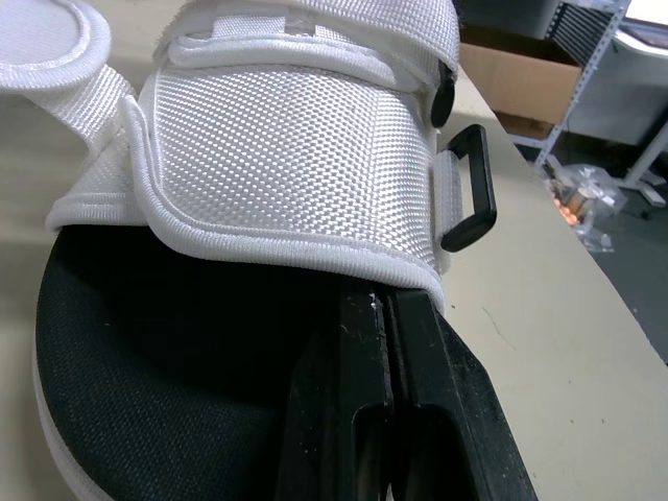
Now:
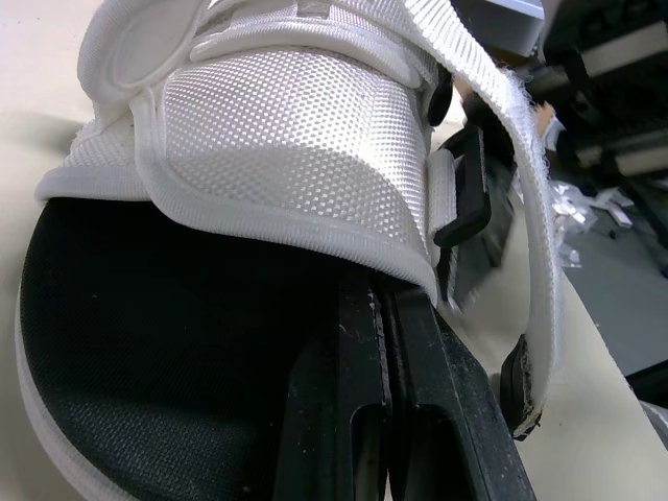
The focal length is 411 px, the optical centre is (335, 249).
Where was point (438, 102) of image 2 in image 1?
[441, 103]
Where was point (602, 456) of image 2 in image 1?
[640, 452]
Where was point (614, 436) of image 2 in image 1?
[652, 431]
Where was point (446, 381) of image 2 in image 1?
on the gripper
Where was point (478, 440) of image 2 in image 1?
on the gripper
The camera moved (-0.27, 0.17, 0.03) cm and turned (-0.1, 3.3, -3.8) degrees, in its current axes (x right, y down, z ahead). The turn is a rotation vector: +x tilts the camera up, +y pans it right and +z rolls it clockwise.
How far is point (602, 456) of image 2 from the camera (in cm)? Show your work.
Same point in image 1: (640, 452)
Lens distortion: small
Corrected for the turn = (640, 452) rotated by (0.1, -3.3, 3.8) degrees = (591, 462)
Disparity in x = 591 - 602 = -11 px
Pixels from centre = 591 - 335 = 256 px
Depth = (focal length * move right - pixels from centre * move ahead) / disparity = (411 * (-0.27) - 256 * 0.03) / (-11) = (-110.97 - 7.68) / (-11) = -118.65 / (-11) = 10.8 cm
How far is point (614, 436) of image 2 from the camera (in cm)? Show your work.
Same point in image 1: (652, 431)
Lens distortion: small
Corrected for the turn = (652, 431) rotated by (0.1, -3.3, 3.8) degrees = (604, 442)
Disparity in x = 604 - 614 = -10 px
Pixels from centre = 604 - 335 = 269 px
Depth = (focal length * move right - pixels from centre * move ahead) / disparity = (411 * (-0.27) - 269 * 0.03) / (-10) = (-110.97 - 8.07) / (-10) = -119.04 / (-10) = 11.9 cm
